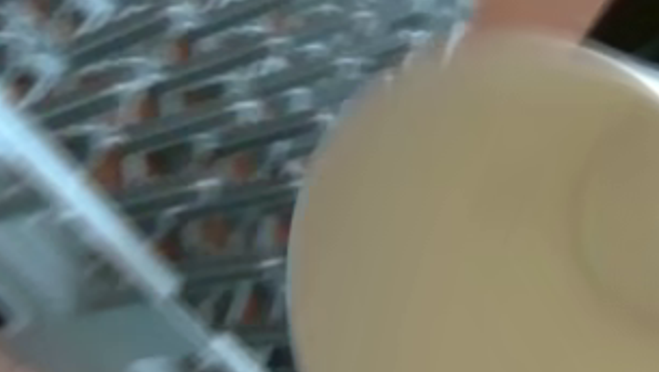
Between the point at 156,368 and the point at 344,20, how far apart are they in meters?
0.354

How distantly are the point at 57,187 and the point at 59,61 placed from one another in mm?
144

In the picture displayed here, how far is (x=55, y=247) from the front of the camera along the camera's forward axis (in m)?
0.252

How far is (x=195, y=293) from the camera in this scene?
0.396m

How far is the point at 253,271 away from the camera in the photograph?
1.385ft

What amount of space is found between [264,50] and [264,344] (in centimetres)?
20.0

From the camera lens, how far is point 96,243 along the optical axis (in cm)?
23.8

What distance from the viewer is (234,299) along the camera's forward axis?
418mm

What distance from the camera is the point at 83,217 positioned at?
0.227 metres

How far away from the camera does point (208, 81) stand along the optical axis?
17.18 inches

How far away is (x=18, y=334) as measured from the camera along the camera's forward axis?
0.937ft

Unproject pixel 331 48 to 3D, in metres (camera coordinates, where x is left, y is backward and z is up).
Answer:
(-0.002, -0.538, 0.103)

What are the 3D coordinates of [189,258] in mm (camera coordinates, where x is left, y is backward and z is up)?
(81, -402, -42)

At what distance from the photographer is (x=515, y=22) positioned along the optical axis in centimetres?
81.1

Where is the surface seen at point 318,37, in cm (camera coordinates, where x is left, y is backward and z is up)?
(0.8, -53.2, 10.9)
